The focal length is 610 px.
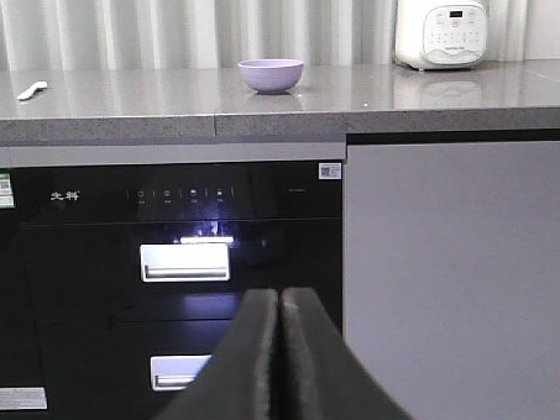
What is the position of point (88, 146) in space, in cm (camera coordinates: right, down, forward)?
(-33.4, -11.1, 107.4)

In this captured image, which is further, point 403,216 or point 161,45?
point 161,45

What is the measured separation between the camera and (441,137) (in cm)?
106.2

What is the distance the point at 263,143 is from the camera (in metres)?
1.077

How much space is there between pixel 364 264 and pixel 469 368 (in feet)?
1.005

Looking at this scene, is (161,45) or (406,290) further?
(161,45)

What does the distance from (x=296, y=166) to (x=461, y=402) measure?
0.596 m

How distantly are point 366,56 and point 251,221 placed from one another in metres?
0.763

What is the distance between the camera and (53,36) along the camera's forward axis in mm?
1673

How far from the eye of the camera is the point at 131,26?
5.334 feet

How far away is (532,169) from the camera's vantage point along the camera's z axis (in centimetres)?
108.0

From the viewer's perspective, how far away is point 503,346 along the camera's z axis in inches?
47.67

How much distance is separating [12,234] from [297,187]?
0.526 metres

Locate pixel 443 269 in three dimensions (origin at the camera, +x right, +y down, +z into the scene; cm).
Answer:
(30.3, 11.1, 115.3)

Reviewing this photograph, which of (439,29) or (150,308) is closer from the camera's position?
(150,308)

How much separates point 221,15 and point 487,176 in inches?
34.17

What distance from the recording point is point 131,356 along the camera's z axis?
123.2 centimetres

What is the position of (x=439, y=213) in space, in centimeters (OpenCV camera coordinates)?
(28.7, 0.6, 111.1)

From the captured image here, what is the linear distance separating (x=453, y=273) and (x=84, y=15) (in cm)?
117.1

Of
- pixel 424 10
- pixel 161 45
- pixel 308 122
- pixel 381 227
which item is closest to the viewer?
pixel 308 122

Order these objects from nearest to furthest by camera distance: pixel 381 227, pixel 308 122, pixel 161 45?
1. pixel 308 122
2. pixel 381 227
3. pixel 161 45

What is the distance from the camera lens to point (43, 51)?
1699mm

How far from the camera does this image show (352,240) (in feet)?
3.749
